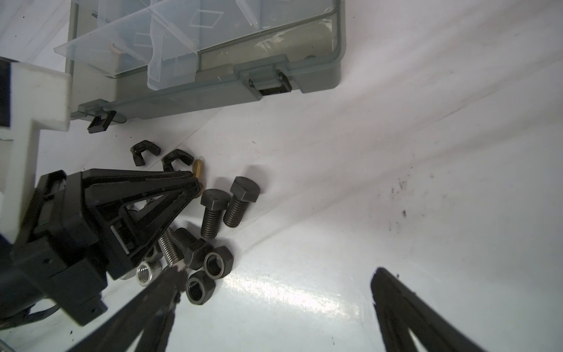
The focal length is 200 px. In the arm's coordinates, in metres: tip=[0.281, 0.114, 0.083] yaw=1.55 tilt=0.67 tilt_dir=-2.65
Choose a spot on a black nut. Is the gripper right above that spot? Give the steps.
Black nut: pixel (200, 286)
Spot straight below the gripper: (304, 241)
Offset right in the picture ≈ -0.103 m
Offset up in the picture ≈ -0.048 m
Picture right, in the arm's axes = (cos(yaw), sin(yaw)) = (cos(1.55), sin(1.55)) = (0.021, 1.000)
Picture up, in the arm's axes = (-sin(yaw), cos(yaw)) = (-1.000, 0.021)
Move = offset right × picture right + offset up × picture up = -0.103 × (0.021, 1.000) + (-0.048) × (-1.000, 0.021) = (0.046, -0.104) m
Target = tip + move = (0.281, 0.114) + (0.046, -0.104) = (0.327, 0.010) m
Distance to move = √(0.046² + (-0.104)²) = 0.114 m
Lined up (within 0.02 m)? 0.114 ≥ 0.02, so no
